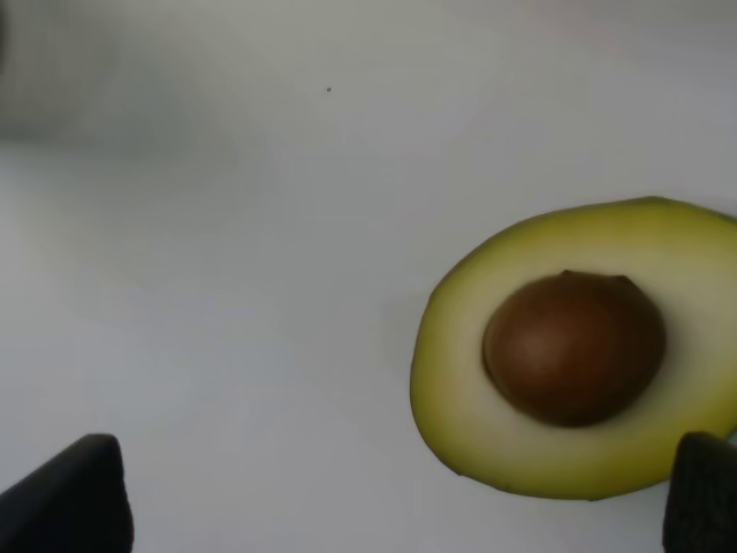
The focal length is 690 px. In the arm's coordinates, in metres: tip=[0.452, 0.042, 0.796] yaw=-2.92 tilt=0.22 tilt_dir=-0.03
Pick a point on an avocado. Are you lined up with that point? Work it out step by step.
Avocado: at (576, 351)
Going straight down, the gripper lands at: (426, 350)
Error right in the image ~ 0.032 m
Error up in the image ~ 0.007 m
Image right, in the arm's axes = (cos(yaw), sin(yaw)) = (cos(-2.92), sin(-2.92)) = (-0.976, -0.220)
Image up, in the arm's axes = (-sin(yaw), cos(yaw)) = (0.220, -0.976)
Move = error right * image right + error up * image up = 0.032 * (-0.976, -0.220) + 0.007 * (0.220, -0.976) = (-0.030, -0.014) m
Goal = tip + move = (0.452, 0.042) + (-0.030, -0.014) = (0.422, 0.028) m
Distance to move = sqrt((-0.030)**2 + (-0.014)**2) = 0.033 m
Lined up (within 0.02 m)? 0.033 >= 0.02, so no
